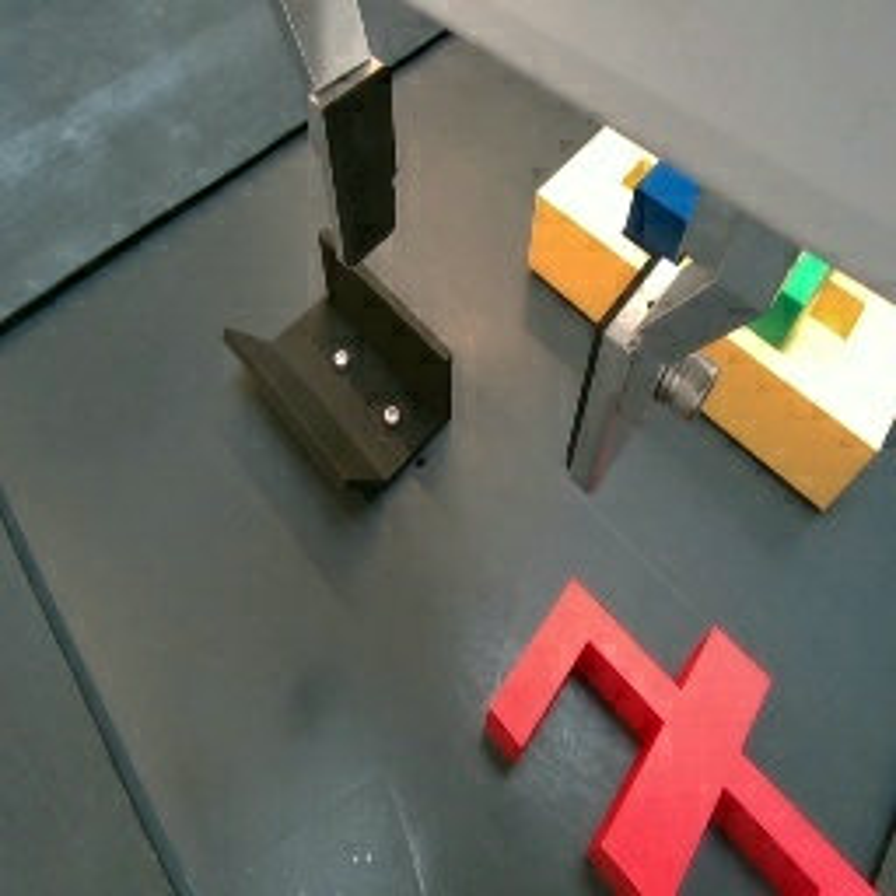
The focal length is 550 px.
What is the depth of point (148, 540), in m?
0.321
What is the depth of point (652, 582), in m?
0.310
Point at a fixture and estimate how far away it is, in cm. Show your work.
Location: (355, 383)
Edge pixels: (299, 319), (421, 450)
Size in the image = sqrt((421 - 299)**2 + (450 - 319)**2) = 179 px
True size ~ 11.9 cm
Distance = focal length * true size / size in the image = 550 * 11.9 / 179 = 36.6 cm
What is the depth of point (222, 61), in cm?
45.1
